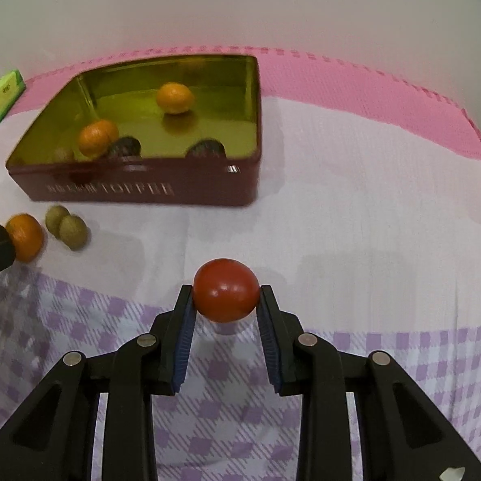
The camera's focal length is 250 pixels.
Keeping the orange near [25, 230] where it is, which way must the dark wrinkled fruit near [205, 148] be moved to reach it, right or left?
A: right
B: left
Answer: B
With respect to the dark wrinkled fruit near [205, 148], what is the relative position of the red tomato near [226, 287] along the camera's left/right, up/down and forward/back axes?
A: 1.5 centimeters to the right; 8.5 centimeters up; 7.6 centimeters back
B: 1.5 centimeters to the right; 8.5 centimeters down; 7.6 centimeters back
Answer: B
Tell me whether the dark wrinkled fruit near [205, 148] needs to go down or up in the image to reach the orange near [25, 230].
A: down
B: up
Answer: A
